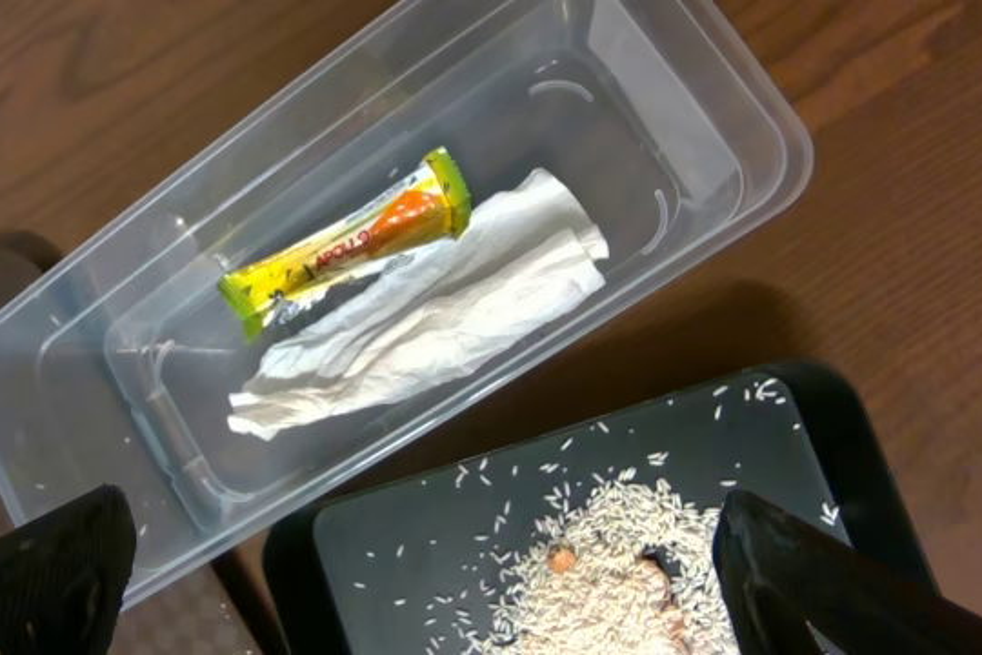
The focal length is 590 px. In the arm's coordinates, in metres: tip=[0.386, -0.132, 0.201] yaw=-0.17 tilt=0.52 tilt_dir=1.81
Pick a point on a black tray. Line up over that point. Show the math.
Black tray: at (791, 446)
Spot straight below the gripper: (509, 411)
Gap right in the picture: about 0.129 m
Gap up in the picture: about -0.011 m
Picture right, in the arm's axes = (cos(yaw), sin(yaw)) = (cos(-0.17), sin(-0.17)) = (0.986, -0.169)
Picture up, in the arm's axes = (-sin(yaw), cos(yaw)) = (0.169, 0.986)
Move = gap right * picture right + gap up * picture up = 0.129 * (0.986, -0.169) + (-0.011) * (0.169, 0.986) = (0.125, -0.033) m
Target = tip + move = (0.386, -0.132) + (0.125, -0.033) = (0.511, -0.165) m
Distance to move = sqrt(0.125^2 + (-0.033)^2) = 0.129 m
Lined up to begin with (within 0.02 m)? 0.129 >= 0.02, so no
